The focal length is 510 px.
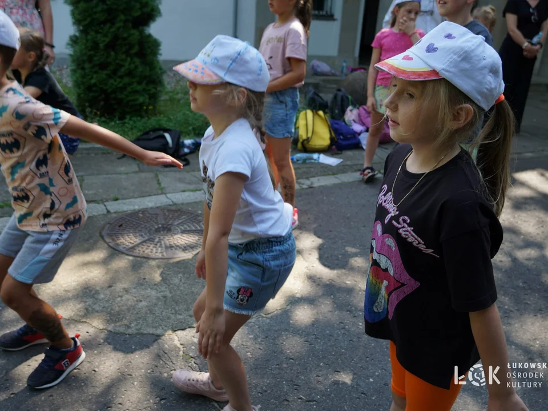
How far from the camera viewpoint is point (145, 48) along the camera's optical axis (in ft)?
22.4

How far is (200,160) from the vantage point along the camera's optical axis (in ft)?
6.93

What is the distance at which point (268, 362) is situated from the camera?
2728 mm

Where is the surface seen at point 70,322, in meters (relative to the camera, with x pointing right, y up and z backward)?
(-1.18, -0.67, -2.93)

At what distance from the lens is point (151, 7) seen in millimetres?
6667

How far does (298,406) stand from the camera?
2442 millimetres

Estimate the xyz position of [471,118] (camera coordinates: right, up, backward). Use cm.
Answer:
(58, 26, -149)

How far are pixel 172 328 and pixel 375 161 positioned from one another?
3949mm

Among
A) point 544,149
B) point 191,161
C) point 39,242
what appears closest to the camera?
point 39,242

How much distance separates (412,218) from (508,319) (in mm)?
2071

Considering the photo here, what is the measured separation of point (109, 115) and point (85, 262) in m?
3.80

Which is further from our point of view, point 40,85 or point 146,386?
point 40,85

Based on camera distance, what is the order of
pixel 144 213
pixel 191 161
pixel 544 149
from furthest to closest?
pixel 544 149 > pixel 191 161 > pixel 144 213

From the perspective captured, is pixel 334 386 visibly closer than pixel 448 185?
No

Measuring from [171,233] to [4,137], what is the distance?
1874 mm

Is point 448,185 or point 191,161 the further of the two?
point 191,161

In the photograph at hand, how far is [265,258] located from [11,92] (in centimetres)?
136

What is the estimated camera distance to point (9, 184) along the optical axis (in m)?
2.34

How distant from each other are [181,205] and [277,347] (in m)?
2.12

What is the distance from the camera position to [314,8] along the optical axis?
11841mm

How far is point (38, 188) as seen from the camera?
7.65 feet

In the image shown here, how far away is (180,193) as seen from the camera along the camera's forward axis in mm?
4808

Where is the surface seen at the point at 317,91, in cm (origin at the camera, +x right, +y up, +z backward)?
(84, 223, -989)
